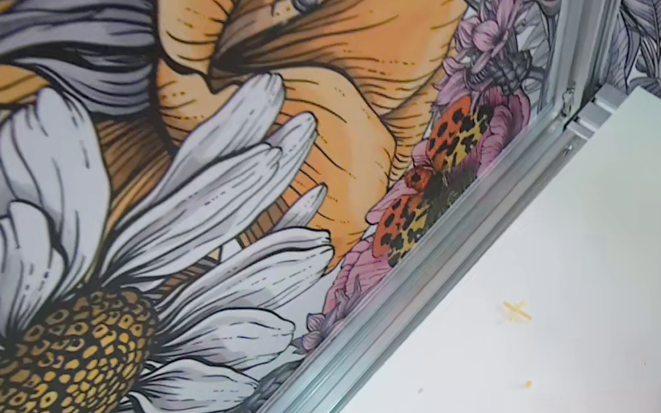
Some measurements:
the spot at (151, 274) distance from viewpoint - 28.9 centimetres
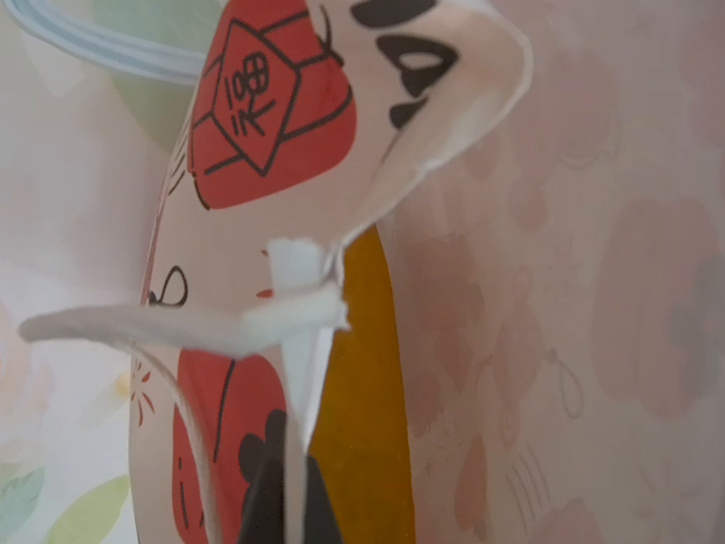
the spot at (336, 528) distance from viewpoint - 8.2 centimetres
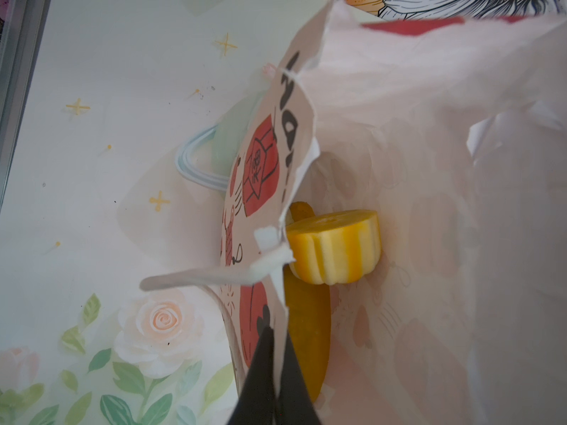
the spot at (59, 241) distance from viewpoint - 25.9 centimetres
